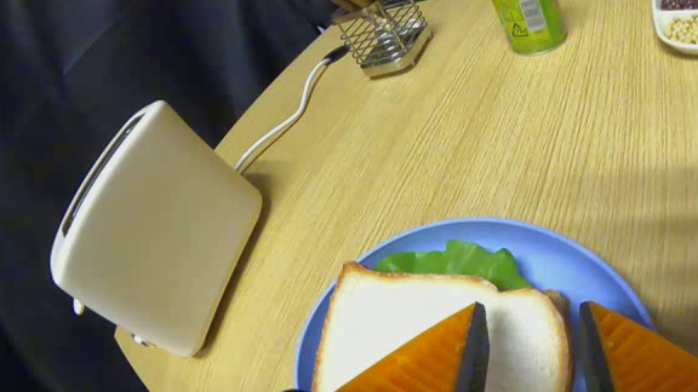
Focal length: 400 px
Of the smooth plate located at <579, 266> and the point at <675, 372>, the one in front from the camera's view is the point at <675, 372>.
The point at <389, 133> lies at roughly 38.7cm from the camera.
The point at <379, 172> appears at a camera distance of 35.6cm.
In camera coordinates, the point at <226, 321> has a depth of 35.4cm.
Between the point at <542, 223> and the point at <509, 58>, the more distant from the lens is the point at <509, 58>.
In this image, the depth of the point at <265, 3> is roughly 90.2cm.
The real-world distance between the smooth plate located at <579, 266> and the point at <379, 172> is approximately 21.6cm.
